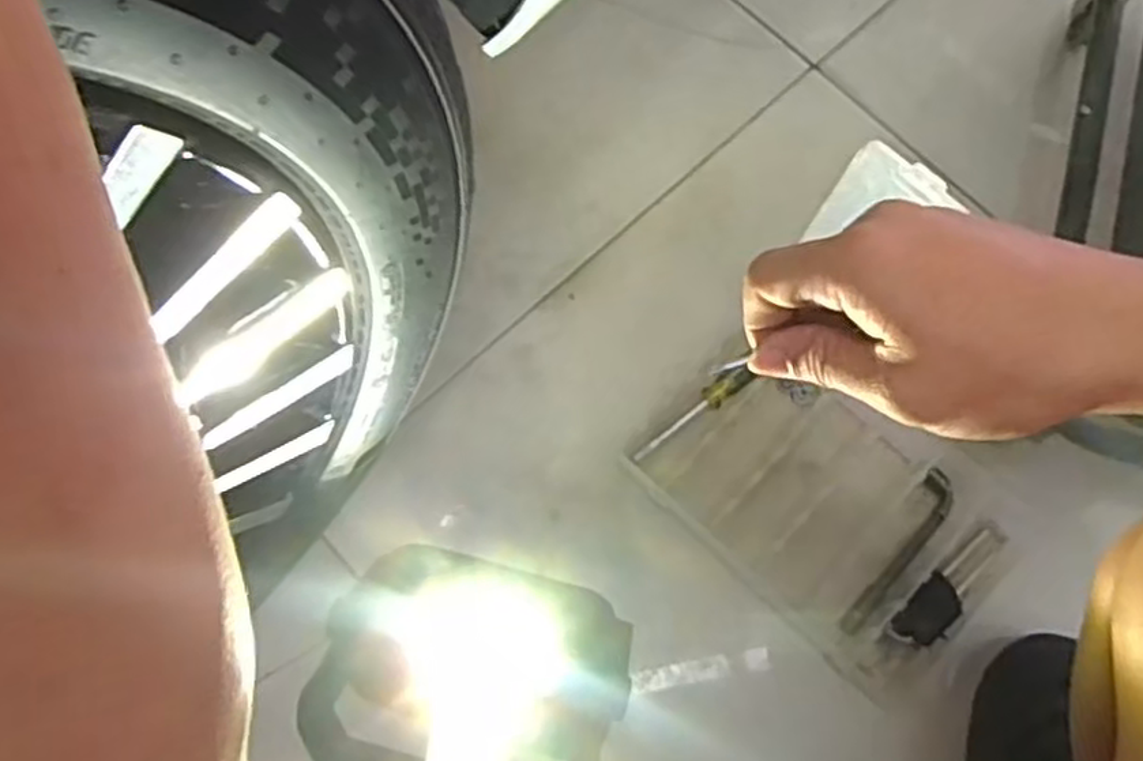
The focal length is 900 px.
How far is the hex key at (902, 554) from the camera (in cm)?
69.6
